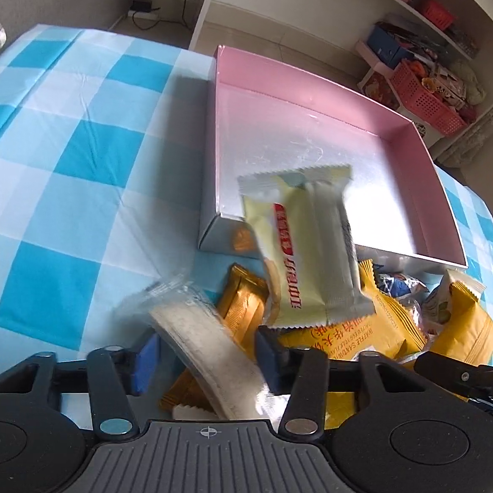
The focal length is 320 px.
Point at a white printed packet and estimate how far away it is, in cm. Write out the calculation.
Location: (294, 211)
Edges: (261, 254), (352, 239)
Size in the image = √((352 − 261)² + (254 − 239)²) = 92 px
Real size ≈ 4.9 cm
Distance = focal length × real size / size in the image = 320 × 4.9 / 92 = 17.0 cm
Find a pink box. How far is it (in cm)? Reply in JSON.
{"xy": [273, 115], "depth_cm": 28.4}
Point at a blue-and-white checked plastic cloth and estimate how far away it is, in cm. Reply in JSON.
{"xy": [50, 197], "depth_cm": 18.8}
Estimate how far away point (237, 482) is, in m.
0.04
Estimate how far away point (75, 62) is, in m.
0.24
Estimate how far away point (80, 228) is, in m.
0.19
